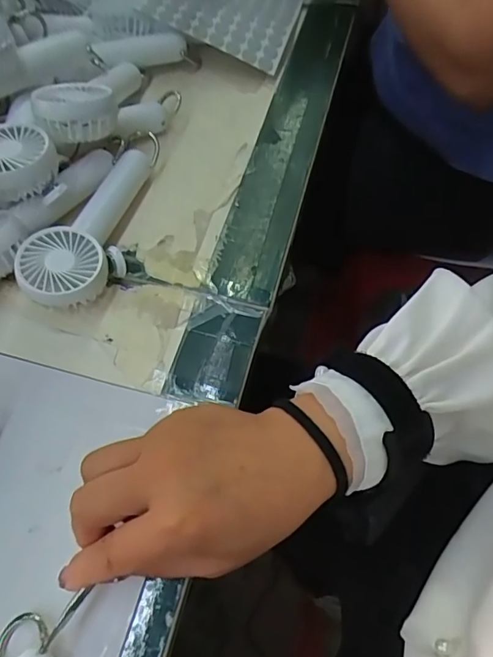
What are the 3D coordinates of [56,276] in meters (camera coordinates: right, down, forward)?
(-0.125, -0.034, 0.323)

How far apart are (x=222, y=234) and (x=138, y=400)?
0.466ft

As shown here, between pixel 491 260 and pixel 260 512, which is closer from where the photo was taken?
pixel 260 512

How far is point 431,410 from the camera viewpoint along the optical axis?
268mm

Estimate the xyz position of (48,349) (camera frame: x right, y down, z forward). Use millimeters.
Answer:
(-134, 14, 332)

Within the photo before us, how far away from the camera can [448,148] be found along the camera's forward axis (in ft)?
1.772

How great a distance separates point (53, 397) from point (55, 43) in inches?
11.22

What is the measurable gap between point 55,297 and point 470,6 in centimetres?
35.5

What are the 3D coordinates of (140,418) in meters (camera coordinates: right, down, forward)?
(-0.067, 0.057, 0.310)

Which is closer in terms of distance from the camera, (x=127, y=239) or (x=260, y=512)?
(x=260, y=512)

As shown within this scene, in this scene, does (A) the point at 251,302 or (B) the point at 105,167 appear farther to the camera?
(B) the point at 105,167

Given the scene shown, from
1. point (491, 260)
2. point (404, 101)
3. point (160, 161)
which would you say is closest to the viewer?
point (160, 161)

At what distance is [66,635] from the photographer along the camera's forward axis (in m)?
0.253

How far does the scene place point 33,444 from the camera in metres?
0.304

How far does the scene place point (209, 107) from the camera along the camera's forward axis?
45.2cm

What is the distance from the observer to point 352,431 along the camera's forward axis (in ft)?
0.810

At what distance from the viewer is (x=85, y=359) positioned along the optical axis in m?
0.328

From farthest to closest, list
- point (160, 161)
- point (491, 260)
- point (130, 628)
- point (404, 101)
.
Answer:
point (491, 260) > point (404, 101) > point (160, 161) > point (130, 628)

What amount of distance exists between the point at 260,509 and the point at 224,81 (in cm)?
39.5

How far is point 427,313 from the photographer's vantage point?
0.925 ft

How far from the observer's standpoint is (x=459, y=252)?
653 millimetres

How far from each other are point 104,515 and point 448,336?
202mm

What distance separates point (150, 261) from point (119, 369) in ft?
0.285
